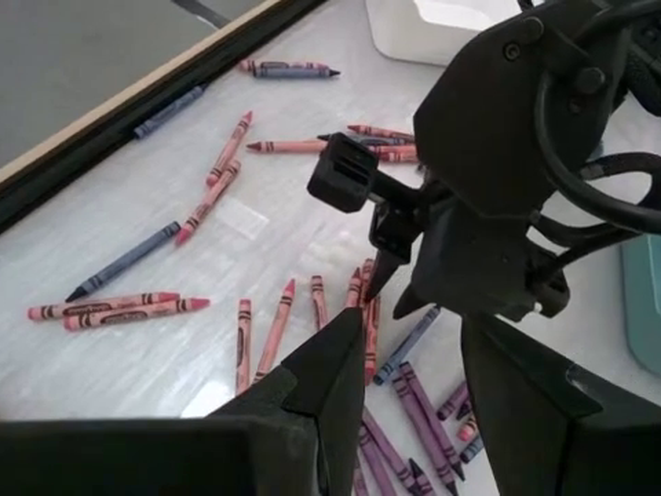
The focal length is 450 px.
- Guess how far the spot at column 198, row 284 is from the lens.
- approximately 34.4 cm
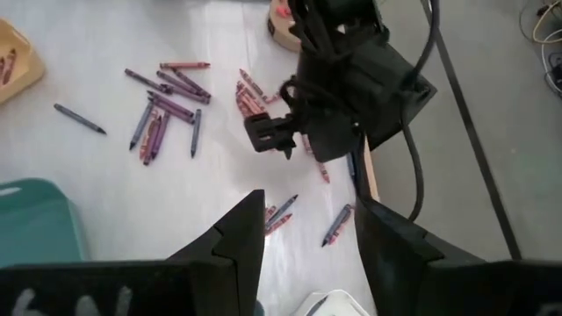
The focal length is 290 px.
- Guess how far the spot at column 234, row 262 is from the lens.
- approximately 5.8 cm
